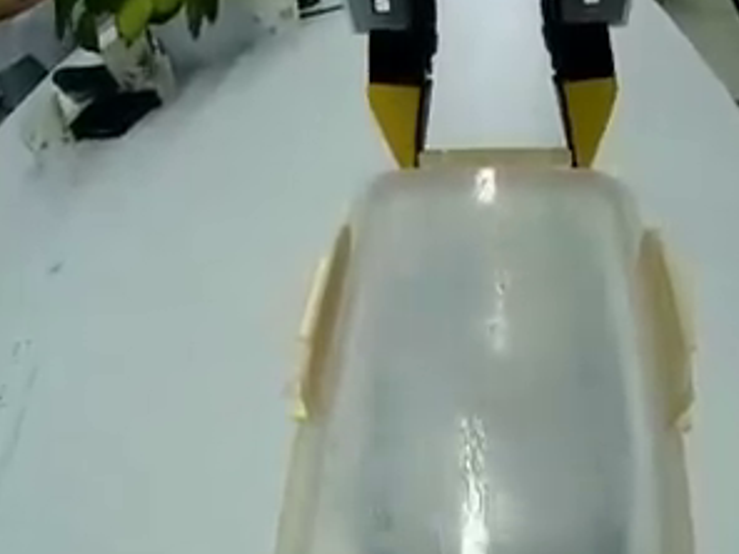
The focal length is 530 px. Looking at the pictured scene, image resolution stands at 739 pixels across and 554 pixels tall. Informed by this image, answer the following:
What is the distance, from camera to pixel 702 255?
27.6cm

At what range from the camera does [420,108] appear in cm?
19.9

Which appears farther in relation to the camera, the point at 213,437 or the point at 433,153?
the point at 213,437

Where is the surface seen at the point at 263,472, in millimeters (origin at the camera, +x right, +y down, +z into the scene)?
(-56, 94, 248)

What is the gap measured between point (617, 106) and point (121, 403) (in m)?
0.430

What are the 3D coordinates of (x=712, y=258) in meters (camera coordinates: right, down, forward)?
(0.204, -0.022, 0.273)

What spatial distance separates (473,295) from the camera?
0.190 m

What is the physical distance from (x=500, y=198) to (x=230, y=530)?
0.640 feet

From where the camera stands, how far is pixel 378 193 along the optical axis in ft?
0.681

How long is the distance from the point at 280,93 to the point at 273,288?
0.891ft

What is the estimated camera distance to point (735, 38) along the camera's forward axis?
2238 mm

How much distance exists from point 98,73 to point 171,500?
641 millimetres

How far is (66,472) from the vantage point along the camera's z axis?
0.925 ft

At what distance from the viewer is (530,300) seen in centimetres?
18.6

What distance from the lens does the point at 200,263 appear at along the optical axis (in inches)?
14.41

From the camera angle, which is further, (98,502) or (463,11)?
(463,11)

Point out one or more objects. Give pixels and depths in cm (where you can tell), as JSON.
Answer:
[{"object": "white bench", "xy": [63, 442], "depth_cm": 29.8}, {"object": "clear container", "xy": [493, 417]}]

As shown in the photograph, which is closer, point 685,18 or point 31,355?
point 31,355
